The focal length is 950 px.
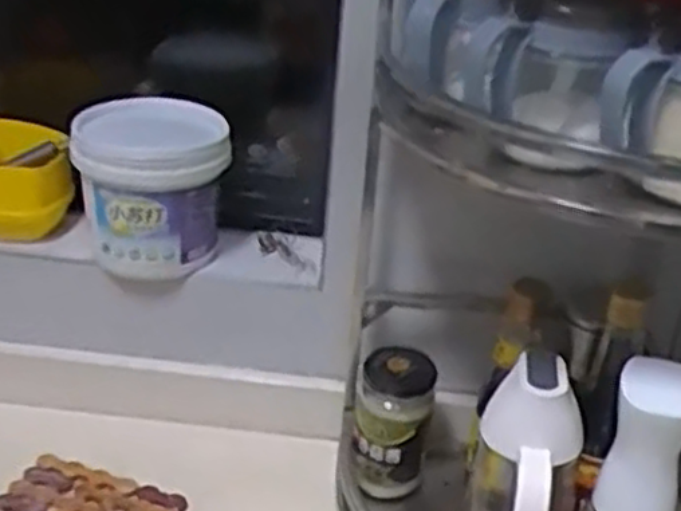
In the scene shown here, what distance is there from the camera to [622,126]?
1.689 feet

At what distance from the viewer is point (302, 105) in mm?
1023

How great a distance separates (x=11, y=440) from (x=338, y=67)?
1.477ft

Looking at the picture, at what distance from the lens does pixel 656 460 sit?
58.6 centimetres

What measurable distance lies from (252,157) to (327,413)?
26.3 cm

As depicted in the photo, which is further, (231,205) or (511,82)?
(231,205)

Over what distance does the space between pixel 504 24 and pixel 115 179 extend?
354 millimetres

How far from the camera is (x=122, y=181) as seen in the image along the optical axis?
75.4 centimetres

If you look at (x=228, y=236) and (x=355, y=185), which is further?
(x=228, y=236)

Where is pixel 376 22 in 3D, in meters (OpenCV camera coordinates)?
(0.025, -0.166, 0.675)

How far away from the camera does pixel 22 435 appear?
87.8 centimetres

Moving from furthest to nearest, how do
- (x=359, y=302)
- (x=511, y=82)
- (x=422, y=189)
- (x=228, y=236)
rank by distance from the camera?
1. (x=228, y=236)
2. (x=359, y=302)
3. (x=422, y=189)
4. (x=511, y=82)

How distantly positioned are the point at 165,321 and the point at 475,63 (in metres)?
0.411

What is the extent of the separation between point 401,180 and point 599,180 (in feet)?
0.666

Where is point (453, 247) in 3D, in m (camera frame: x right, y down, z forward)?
(0.090, -0.006, 0.749)

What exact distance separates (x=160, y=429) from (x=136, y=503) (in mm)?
116

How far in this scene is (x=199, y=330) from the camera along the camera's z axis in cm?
85.5

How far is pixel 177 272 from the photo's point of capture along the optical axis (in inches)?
31.84

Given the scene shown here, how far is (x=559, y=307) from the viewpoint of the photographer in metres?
0.744

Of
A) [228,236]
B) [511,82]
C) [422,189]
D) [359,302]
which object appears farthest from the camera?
[228,236]

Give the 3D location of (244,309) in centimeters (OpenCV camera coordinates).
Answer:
(-8.4, 4.7, 84.6)

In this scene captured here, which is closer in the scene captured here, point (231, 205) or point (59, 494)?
point (59, 494)

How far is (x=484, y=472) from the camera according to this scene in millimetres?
676
